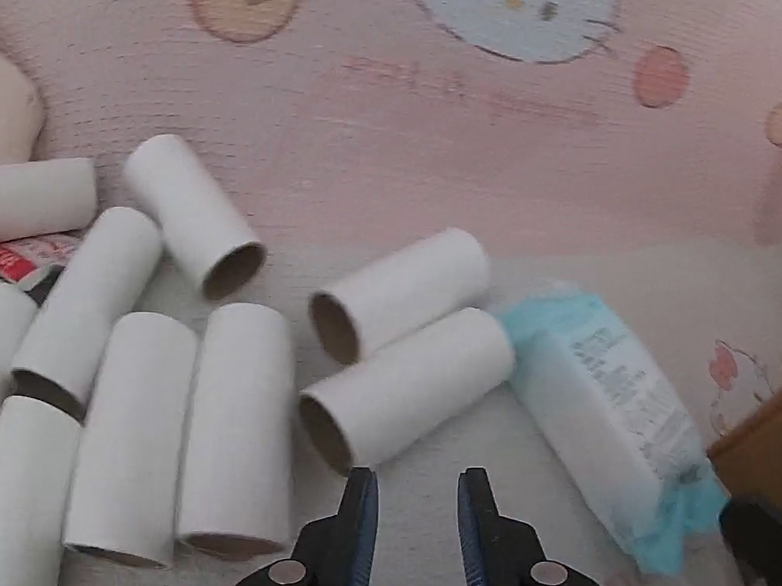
- the white paper tube at (371, 409)/the blue-and-white tissue pack farther from lens: blue-and-white tissue pack
- longest extent of the white paper tube at (371, 409) (metres): 0.11
- width of the white paper tube at (371, 409) in scene (metres): 0.04
- direct distance the white paper tube at (371, 409)–the blue-and-white tissue pack at (590, 385) (metres): 0.11
